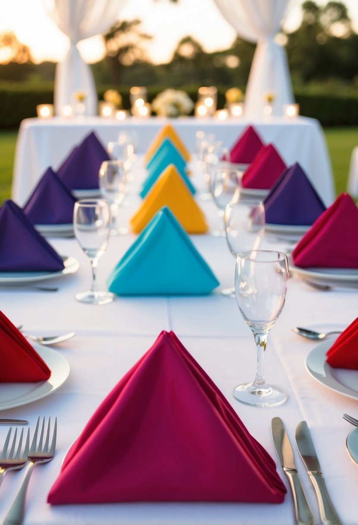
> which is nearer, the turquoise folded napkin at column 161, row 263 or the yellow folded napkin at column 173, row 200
the turquoise folded napkin
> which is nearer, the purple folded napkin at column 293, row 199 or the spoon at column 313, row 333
the spoon
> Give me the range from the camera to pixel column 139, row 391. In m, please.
1.2 m
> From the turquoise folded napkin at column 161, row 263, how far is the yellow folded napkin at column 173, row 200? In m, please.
0.4 m
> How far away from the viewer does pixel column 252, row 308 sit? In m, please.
1.3 m
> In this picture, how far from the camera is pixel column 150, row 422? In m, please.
1.2 m
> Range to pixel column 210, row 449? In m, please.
1.1 m
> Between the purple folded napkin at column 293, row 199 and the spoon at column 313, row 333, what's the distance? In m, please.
0.7 m
